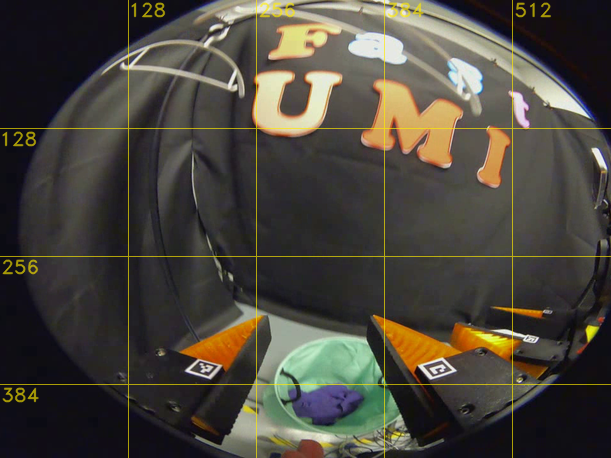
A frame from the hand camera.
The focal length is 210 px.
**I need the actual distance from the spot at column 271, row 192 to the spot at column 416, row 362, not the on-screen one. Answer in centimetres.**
~57.2 cm

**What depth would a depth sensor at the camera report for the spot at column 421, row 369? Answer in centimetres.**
5.6 cm.

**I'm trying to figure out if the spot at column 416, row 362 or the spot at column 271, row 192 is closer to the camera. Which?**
Should be the spot at column 416, row 362.

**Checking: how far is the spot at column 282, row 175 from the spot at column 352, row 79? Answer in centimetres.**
About 38.0 cm.

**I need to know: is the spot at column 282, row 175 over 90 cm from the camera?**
Nope

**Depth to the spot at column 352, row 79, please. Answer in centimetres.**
Roughly 40.2 cm.

